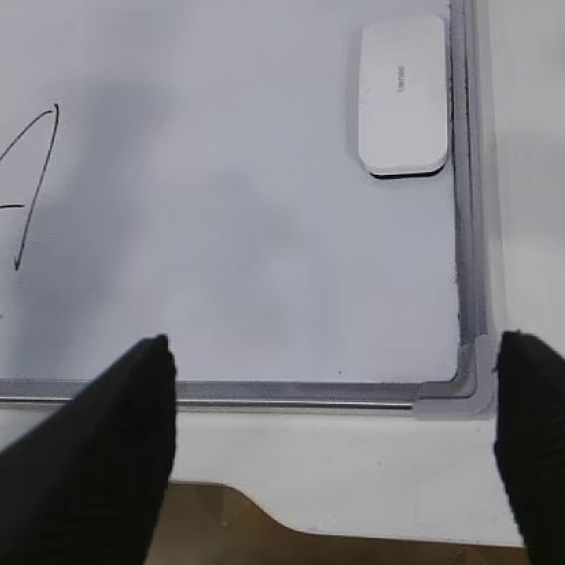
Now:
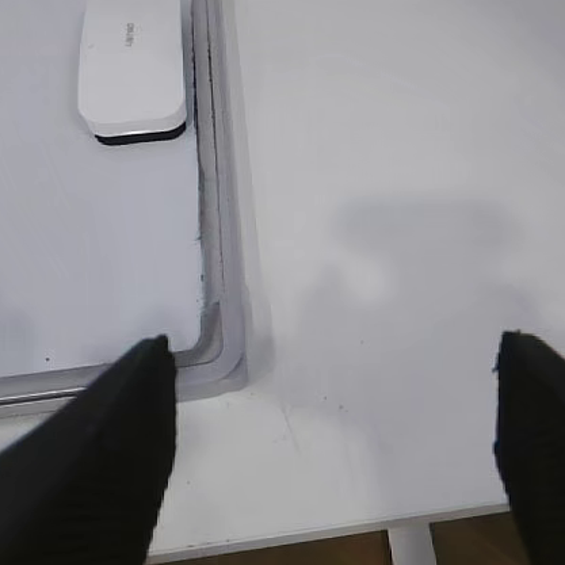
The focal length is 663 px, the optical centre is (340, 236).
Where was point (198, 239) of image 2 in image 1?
[454, 279]
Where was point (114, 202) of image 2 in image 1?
[384, 235]
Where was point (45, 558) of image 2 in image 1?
on the gripper
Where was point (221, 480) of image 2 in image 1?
[471, 493]
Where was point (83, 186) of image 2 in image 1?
[358, 217]
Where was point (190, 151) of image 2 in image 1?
[447, 186]
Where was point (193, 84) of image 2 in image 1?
[451, 118]
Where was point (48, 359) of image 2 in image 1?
[338, 372]
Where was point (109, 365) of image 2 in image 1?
[384, 384]
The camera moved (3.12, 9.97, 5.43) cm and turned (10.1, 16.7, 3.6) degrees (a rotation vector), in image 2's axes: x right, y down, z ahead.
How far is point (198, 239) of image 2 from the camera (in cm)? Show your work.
In image 1: (454, 279)
Lens distortion: small
Without the rotation = (454, 279) rotated by (-10.1, -16.7, -3.6) degrees = (266, 398)
Disparity in y = 398 - 239 = 159 px
Pixels from centre = 398 - 236 = 162 px
Depth = (focal length * move down - pixels from centre * move ahead) / disparity = (663 * 9.97 - 162 * 5.43) / 159 = (6610.11 - 879.66) / 159 = 5730.45 / 159 = 36.0 cm
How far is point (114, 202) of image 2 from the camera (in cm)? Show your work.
In image 1: (384, 235)
Lens distortion: small
Without the rotation = (384, 235) rotated by (-10.1, -16.7, -3.6) degrees = (191, 359)
Disparity in y = 359 - 202 = 157 px
Pixels from centre = 359 - 236 = 123 px
Depth = (focal length * move down - pixels from centre * move ahead) / disparity = (663 * 9.97 - 123 * 5.43) / 157 = (6610.11 - 667.89) / 157 = 5942.22 / 157 = 37.8 cm
